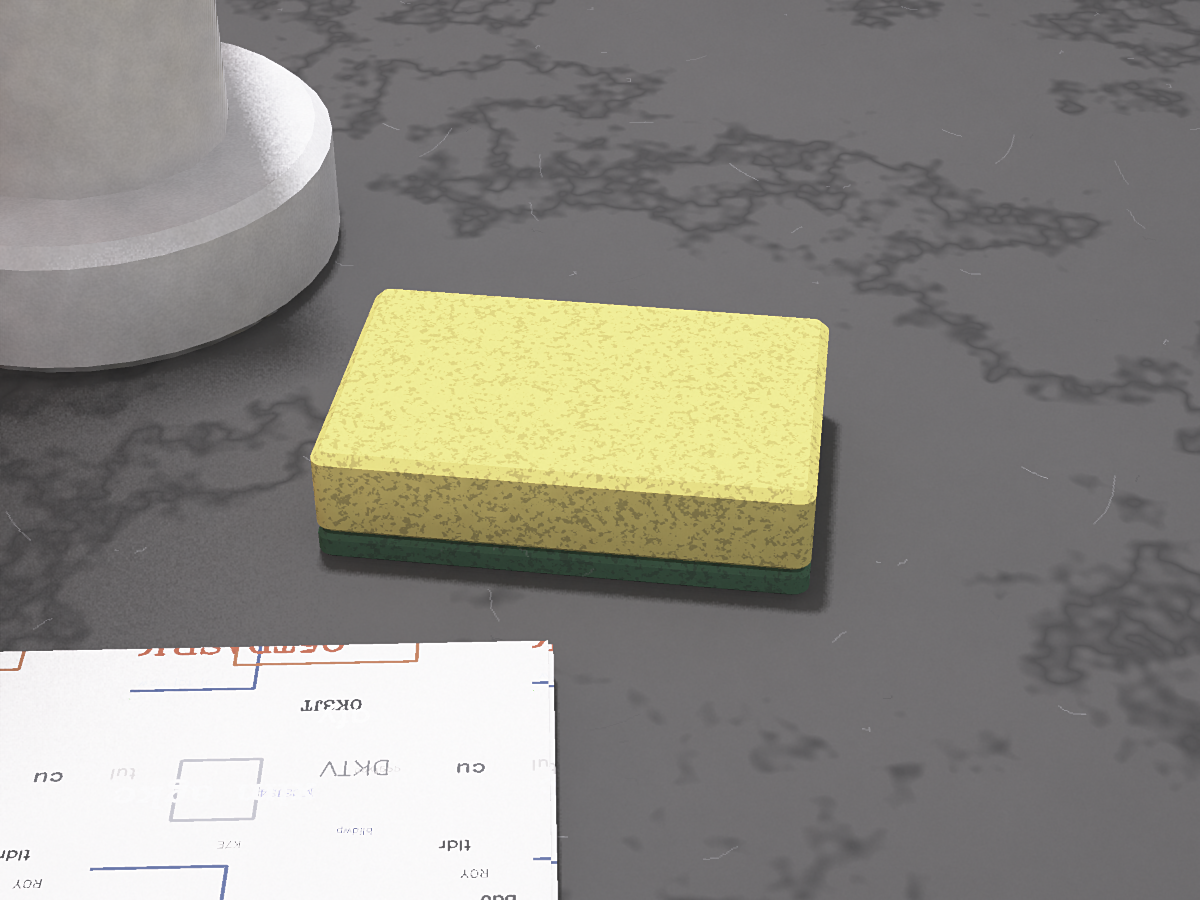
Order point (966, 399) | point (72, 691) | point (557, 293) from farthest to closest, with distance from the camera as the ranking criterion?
point (557, 293) > point (966, 399) > point (72, 691)

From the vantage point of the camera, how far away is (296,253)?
0.504m

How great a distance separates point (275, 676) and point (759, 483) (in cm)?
10.3

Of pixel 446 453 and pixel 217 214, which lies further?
pixel 217 214

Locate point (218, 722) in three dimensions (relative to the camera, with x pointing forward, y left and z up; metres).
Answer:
(0.379, 0.071, -0.051)

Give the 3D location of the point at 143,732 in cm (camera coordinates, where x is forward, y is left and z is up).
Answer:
(37.7, 8.5, -5.2)

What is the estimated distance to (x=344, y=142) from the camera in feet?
1.912

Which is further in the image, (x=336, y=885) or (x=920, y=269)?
(x=920, y=269)

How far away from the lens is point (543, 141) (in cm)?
58.3

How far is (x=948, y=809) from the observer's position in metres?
0.374

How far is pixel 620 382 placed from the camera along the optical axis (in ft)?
1.439

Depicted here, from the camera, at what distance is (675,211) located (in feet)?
1.808

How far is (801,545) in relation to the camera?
0.414 metres

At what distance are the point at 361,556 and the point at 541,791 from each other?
0.284 feet

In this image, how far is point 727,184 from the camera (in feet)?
1.847

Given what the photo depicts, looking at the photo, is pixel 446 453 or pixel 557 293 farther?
pixel 557 293

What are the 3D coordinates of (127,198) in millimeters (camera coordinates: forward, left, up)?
(486, 113, 60)

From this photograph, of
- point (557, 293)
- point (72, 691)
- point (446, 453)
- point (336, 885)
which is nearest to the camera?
point (336, 885)

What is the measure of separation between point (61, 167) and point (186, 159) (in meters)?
0.031

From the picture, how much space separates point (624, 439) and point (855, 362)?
93 millimetres

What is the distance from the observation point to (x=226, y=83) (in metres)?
0.535

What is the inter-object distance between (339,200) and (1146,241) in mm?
217

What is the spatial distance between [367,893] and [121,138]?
21.4 centimetres
